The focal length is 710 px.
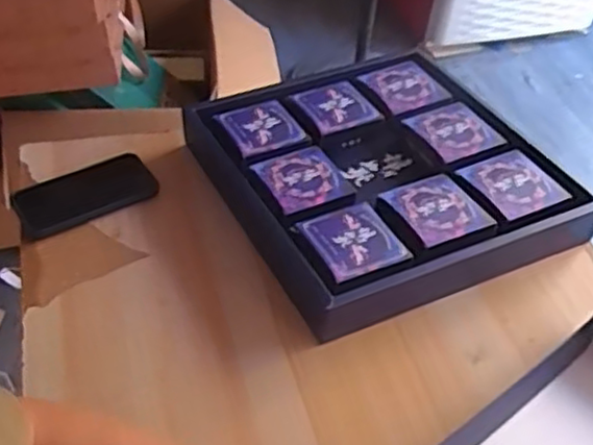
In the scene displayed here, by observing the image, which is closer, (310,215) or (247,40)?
(310,215)

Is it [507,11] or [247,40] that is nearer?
[247,40]

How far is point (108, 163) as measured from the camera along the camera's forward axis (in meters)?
0.832

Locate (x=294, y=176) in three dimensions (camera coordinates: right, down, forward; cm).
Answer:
(-0.4, -5.0, 78.2)

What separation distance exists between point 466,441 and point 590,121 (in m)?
2.220

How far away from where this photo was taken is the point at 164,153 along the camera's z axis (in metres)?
0.882

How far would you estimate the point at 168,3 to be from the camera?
6.319ft

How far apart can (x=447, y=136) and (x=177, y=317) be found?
388 millimetres

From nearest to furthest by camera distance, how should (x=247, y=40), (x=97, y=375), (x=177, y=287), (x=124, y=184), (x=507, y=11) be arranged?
(x=97, y=375) < (x=177, y=287) < (x=124, y=184) < (x=247, y=40) < (x=507, y=11)

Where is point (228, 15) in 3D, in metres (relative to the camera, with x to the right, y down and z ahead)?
(-0.185, -0.557, 1.903)

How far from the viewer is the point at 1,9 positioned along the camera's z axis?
1.208m

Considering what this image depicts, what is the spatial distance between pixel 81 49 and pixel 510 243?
90.8 cm

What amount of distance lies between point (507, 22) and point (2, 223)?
199.9 centimetres

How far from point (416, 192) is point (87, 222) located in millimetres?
361

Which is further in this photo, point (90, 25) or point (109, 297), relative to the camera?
point (90, 25)

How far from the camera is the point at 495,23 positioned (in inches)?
107.89

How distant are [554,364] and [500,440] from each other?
9.5 centimetres

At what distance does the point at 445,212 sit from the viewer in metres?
0.757

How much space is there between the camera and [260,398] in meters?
0.653

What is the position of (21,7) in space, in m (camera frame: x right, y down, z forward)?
(-0.487, -0.380, 1.214)

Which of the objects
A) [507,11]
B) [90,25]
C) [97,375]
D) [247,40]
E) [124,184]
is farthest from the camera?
[507,11]

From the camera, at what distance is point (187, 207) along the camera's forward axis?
82.9 cm

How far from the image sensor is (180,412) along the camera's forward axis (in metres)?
0.636
